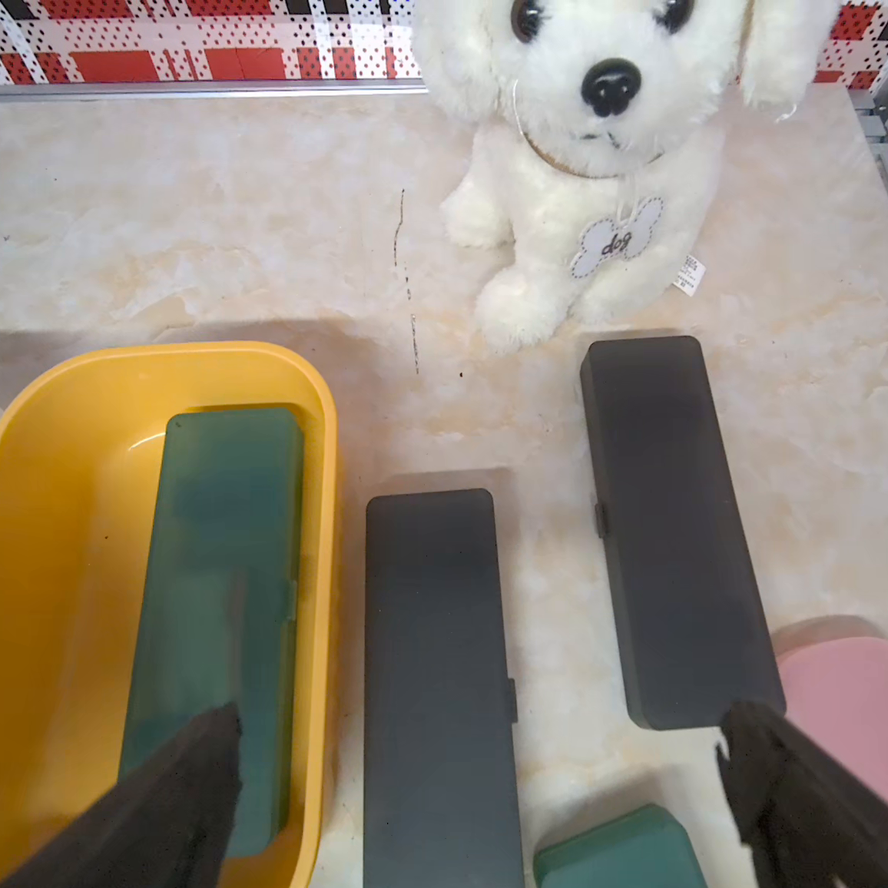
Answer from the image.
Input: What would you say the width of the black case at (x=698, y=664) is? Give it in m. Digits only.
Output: 0.072
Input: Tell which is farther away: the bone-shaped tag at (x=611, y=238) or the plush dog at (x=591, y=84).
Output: bone-shaped tag
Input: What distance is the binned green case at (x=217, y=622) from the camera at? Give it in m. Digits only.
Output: 0.251
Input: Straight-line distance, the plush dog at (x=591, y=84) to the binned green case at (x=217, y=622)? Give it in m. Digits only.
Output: 0.267
